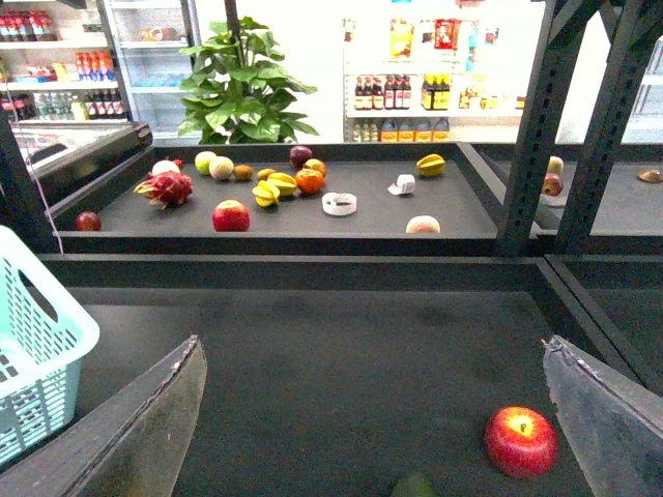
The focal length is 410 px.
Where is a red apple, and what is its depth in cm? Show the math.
Position in the image: (521, 441)
Endpoints: (521, 406), (521, 477)
Apparent span = 477 - 406 = 71 px
True span ≈ 8.1 cm
Depth = focal length · true span / apparent span = 410 · 8.1 / 71 = 46.8 cm
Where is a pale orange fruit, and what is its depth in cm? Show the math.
Position in the image: (423, 224)
Endpoints: (407, 224), (438, 224)
Apparent span = 438 - 407 = 31 px
True span ≈ 7.3 cm
Depth = focal length · true span / apparent span = 410 · 7.3 / 31 = 96.5 cm
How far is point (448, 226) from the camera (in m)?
1.075
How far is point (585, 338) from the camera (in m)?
0.636
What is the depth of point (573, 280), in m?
0.758
